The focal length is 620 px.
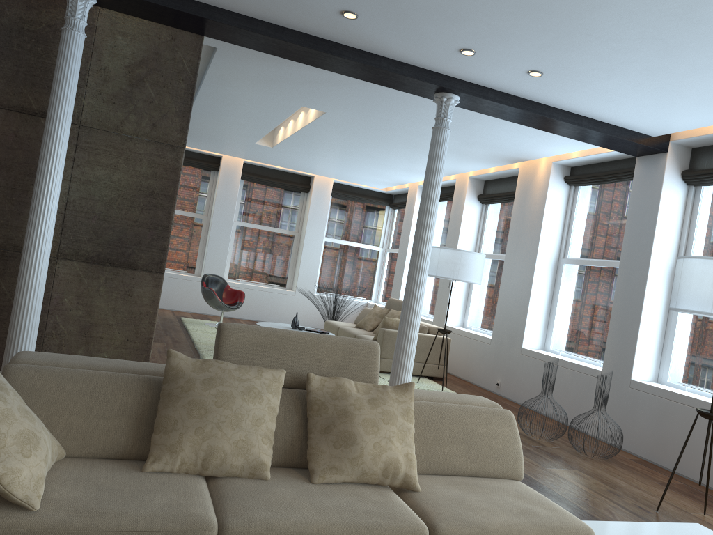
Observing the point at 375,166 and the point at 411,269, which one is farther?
the point at 375,166

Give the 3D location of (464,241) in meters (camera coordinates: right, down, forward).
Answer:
(1.67, -0.41, 9.60)

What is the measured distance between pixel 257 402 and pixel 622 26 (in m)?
3.10

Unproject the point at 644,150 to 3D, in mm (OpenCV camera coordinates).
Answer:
(2818, -1142, 6044)

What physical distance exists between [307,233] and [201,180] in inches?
89.3

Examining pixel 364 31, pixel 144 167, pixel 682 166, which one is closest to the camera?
pixel 364 31

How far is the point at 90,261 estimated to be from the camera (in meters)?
4.69

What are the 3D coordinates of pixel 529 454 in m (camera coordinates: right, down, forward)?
(1.44, 1.56, 5.14)

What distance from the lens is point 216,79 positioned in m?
6.43

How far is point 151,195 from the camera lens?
4.81 metres

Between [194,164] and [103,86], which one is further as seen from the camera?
[194,164]

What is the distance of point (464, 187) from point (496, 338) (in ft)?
8.69

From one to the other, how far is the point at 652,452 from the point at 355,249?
26.6 ft

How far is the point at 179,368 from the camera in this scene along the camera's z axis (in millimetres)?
2528

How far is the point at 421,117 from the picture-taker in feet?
21.5

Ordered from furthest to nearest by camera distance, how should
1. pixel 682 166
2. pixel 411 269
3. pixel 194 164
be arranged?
pixel 194 164 > pixel 682 166 > pixel 411 269

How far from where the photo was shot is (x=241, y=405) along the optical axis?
2.49 m

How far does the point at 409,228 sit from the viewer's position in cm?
1134

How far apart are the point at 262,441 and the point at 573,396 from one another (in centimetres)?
501

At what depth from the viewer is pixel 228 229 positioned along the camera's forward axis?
11.7 metres

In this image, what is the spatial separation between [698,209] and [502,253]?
3.30 metres

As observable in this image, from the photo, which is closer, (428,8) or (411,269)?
(428,8)

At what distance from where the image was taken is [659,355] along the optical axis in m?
6.04
